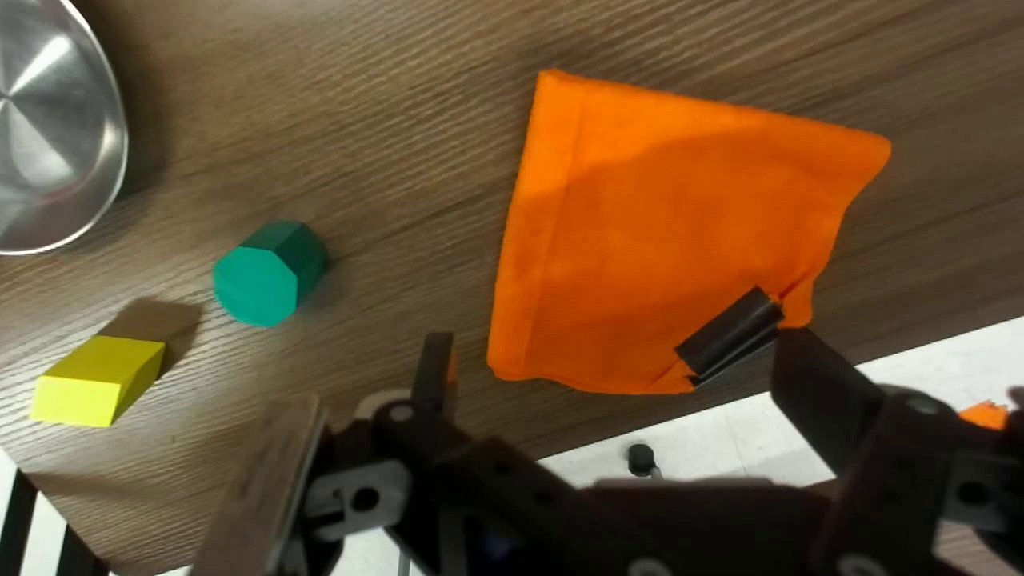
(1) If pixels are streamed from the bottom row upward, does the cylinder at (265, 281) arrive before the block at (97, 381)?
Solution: no
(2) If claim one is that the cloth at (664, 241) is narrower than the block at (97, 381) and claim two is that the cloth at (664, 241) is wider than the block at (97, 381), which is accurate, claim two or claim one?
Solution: claim two
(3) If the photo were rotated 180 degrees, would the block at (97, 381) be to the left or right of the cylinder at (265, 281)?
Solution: right
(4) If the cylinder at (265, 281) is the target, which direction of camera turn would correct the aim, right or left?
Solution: left
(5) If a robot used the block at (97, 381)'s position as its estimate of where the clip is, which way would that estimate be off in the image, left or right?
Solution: left
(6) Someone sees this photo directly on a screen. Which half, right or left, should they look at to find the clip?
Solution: right
